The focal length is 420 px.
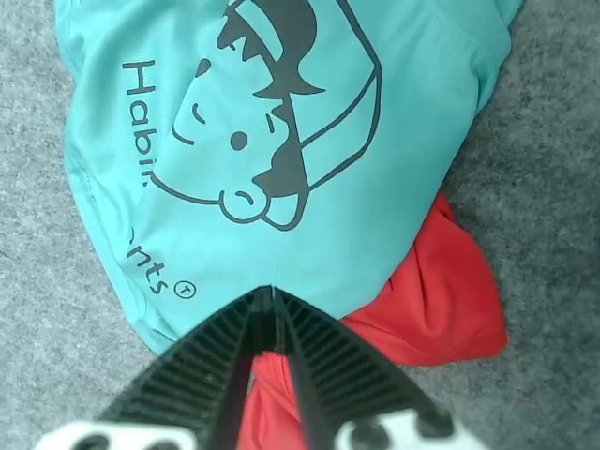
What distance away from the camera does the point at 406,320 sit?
0.22 m

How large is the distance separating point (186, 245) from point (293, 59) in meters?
0.11

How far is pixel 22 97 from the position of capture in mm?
254

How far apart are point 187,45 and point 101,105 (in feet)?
0.19

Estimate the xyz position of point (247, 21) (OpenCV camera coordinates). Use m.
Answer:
(-0.025, -0.101, 0.209)

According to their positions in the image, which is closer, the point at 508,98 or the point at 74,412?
the point at 508,98

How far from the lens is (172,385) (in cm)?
8.6

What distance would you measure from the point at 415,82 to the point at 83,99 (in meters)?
0.17

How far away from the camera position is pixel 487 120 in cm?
23.9

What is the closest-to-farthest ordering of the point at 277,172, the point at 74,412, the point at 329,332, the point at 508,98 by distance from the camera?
the point at 329,332, the point at 277,172, the point at 508,98, the point at 74,412

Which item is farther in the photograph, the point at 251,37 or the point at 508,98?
the point at 508,98

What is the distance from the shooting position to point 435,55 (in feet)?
0.69

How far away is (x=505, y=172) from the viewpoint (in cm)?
24.1

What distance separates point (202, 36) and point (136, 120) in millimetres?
57

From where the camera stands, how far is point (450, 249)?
215mm

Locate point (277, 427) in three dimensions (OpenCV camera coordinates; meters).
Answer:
(-0.012, 0.115, 0.241)

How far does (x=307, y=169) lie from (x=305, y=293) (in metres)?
0.06

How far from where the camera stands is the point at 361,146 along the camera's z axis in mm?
204

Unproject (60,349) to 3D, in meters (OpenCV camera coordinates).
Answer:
(-0.151, 0.078, 0.269)

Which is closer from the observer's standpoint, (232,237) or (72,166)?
(232,237)

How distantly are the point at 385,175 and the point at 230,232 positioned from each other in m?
0.08

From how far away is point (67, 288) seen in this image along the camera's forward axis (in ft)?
0.87

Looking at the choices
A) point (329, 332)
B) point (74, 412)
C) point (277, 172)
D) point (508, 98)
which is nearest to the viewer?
point (329, 332)
